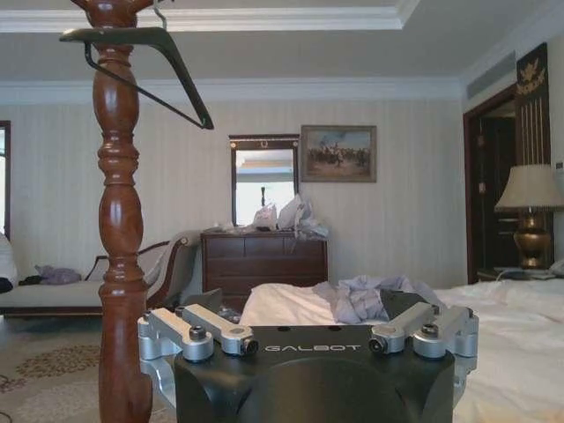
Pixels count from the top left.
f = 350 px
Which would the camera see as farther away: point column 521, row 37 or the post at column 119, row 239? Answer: Point column 521, row 37 is more distant.
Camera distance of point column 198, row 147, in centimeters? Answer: Roughly 370.1 cm.
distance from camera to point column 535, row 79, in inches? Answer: 104.5 in.
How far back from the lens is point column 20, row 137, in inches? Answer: 144.2 in or so.
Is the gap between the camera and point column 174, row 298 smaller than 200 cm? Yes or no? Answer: No.
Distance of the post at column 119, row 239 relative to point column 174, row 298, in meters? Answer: Just about 2.748 m.
